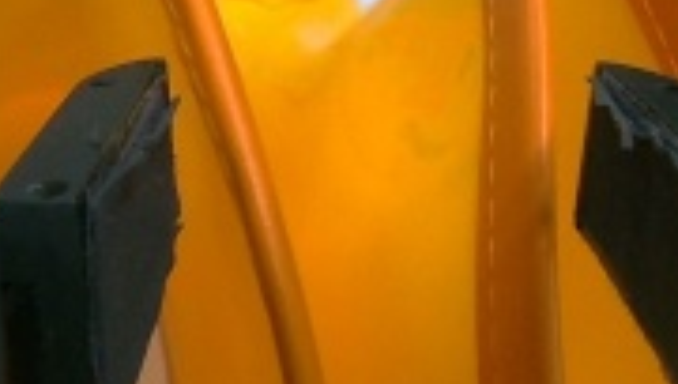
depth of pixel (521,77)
around 13.3 cm
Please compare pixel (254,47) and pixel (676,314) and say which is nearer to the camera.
pixel (676,314)
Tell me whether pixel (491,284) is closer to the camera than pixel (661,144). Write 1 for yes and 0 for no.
0
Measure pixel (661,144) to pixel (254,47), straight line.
around 17.9 cm
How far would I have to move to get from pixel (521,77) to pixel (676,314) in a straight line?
around 5.3 cm
